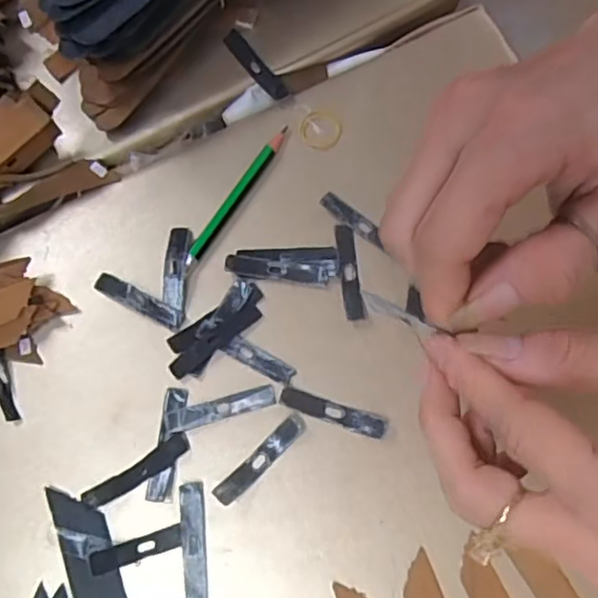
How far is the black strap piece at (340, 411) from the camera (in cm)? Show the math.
Edge pixels: (280, 395), (386, 430)
True span across the view ~ 5.4 cm
Span in pixels = sqrt((386 - 280)**2 + (430 - 395)**2) = 112 px
Focal length ~ 620 px
Distance = focal length * true span / span in pixels = 620 * 5.4 / 112 = 29.9 cm
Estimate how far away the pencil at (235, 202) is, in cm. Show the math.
Edge pixels: (287, 127), (186, 264)
True span across the view ~ 9.2 cm
Span in pixels = sqrt((287 - 186)**2 + (264 - 127)**2) = 170 px
Distance = focal length * true span / span in pixels = 620 * 9.2 / 170 = 33.6 cm
